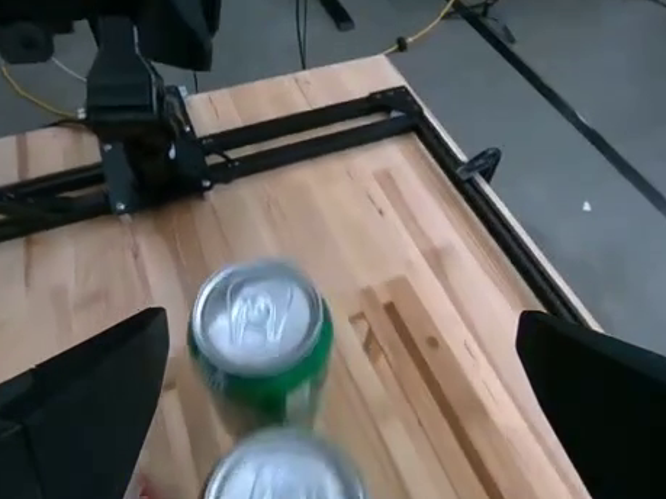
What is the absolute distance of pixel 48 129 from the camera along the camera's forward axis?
64.2cm

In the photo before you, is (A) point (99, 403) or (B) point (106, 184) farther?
(B) point (106, 184)

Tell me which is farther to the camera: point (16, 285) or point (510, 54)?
point (510, 54)

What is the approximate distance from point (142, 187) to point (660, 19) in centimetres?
301.5

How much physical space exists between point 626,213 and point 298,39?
1568 mm

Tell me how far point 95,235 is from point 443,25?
228.3 cm

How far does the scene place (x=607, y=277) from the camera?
5.218 ft

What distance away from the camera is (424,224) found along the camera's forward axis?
0.59 meters

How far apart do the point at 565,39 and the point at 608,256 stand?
1.32m

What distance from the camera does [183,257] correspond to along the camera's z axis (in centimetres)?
54.2

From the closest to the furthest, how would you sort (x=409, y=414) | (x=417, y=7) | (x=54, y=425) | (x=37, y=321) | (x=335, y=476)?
(x=54, y=425) → (x=335, y=476) → (x=409, y=414) → (x=37, y=321) → (x=417, y=7)

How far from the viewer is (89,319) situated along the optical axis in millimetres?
491

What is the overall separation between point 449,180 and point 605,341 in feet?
1.86

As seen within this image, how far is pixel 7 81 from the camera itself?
1.90 metres

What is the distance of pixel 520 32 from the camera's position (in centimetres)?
238.0

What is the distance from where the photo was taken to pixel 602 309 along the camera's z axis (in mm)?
1520

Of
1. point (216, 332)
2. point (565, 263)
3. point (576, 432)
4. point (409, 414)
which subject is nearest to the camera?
point (576, 432)

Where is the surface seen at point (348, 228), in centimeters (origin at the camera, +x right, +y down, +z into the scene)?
(1.9, -2.6, 58.2)

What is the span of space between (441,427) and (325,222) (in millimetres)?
331

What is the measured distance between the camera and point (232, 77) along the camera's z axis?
6.569 ft

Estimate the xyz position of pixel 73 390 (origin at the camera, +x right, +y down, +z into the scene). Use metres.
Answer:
(-0.038, 0.021, 0.066)

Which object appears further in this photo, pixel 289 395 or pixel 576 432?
pixel 289 395

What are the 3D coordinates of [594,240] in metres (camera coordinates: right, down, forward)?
(0.909, -0.033, 1.677)
